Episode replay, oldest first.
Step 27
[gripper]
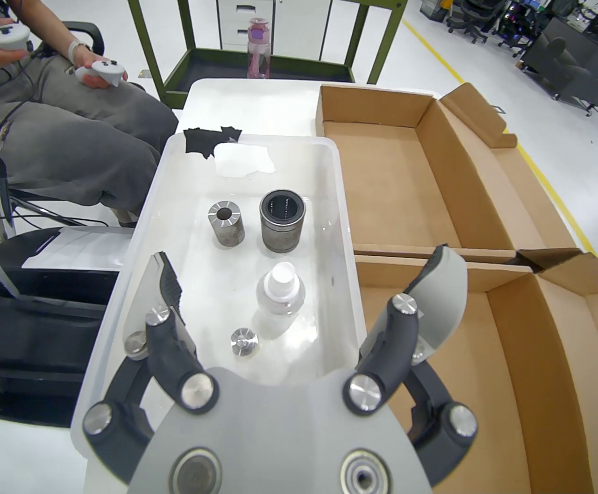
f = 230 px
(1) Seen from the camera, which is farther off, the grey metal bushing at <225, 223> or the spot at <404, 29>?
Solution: the spot at <404, 29>
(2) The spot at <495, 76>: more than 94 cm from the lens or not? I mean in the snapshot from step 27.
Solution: yes
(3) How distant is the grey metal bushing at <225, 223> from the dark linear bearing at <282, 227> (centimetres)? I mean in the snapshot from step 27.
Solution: 7.0 cm
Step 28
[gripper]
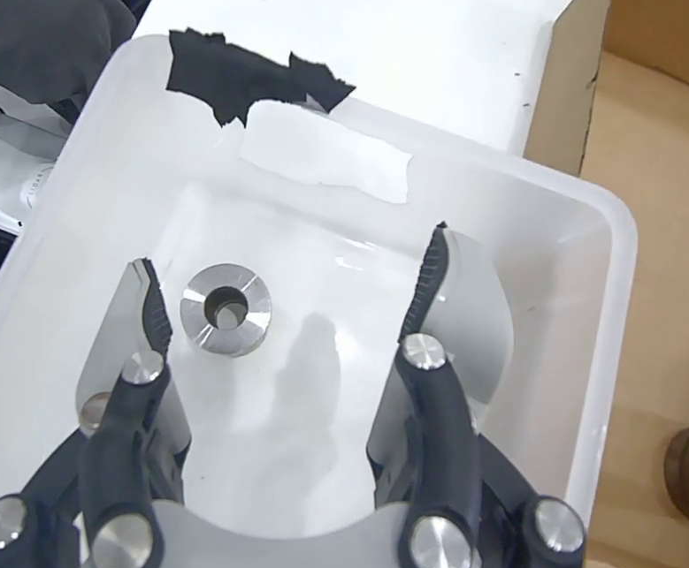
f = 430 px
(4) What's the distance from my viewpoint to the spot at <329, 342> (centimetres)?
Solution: 22.9 cm
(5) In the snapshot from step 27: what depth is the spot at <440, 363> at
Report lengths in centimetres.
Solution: 24.3 cm
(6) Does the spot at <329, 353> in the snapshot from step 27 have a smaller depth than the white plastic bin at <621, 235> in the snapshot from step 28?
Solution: no
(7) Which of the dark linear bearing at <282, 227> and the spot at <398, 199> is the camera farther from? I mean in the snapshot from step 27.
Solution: the spot at <398, 199>
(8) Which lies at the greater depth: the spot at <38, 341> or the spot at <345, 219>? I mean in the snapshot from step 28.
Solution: the spot at <345, 219>
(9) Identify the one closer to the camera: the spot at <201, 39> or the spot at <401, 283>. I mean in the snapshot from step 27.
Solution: the spot at <401, 283>
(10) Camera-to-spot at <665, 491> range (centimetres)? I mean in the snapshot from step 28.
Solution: 24.2 cm
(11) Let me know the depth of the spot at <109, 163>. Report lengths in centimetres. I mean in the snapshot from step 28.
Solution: 14.9 cm
